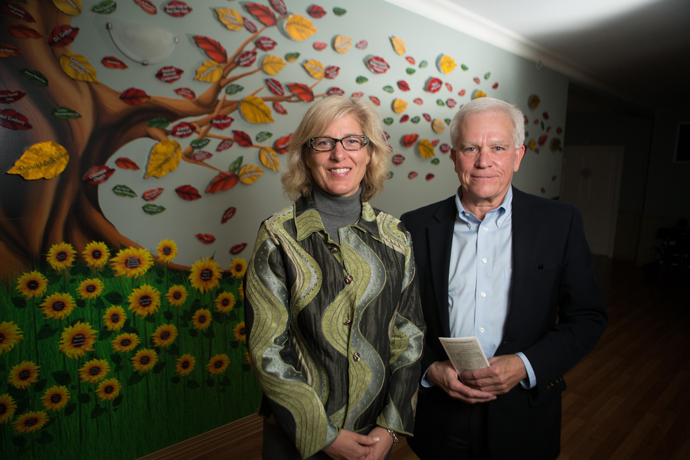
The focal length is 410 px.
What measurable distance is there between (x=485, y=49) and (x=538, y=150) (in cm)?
146

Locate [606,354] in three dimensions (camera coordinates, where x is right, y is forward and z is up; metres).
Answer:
(2.38, 3.72, -1.13)

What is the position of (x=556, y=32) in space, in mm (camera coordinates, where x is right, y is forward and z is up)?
(1980, 3826, 1848)

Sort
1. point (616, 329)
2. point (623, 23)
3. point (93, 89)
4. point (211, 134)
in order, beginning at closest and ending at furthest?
point (93, 89) < point (211, 134) < point (623, 23) < point (616, 329)

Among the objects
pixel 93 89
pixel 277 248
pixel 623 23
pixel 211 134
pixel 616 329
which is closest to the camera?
pixel 277 248

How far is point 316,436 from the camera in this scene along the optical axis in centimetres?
101

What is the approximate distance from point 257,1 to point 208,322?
1.77 metres

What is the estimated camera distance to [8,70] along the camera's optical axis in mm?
1615

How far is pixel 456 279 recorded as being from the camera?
1336 millimetres

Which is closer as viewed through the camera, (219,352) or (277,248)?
(277,248)

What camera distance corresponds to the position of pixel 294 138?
1.19m

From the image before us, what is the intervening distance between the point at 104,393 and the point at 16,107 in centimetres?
132

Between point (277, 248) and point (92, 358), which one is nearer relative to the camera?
point (277, 248)

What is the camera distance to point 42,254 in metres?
1.76

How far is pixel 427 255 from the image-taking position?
1.39m

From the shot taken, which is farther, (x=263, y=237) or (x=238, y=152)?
(x=238, y=152)

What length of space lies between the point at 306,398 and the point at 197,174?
4.92ft

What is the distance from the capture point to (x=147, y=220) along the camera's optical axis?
2021 mm

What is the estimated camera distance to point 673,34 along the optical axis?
12.3ft

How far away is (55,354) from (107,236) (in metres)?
0.56

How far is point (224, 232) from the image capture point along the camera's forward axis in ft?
7.52

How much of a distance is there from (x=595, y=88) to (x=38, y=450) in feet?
21.7

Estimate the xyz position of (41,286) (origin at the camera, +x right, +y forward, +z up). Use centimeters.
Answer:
(-131, 176, -24)
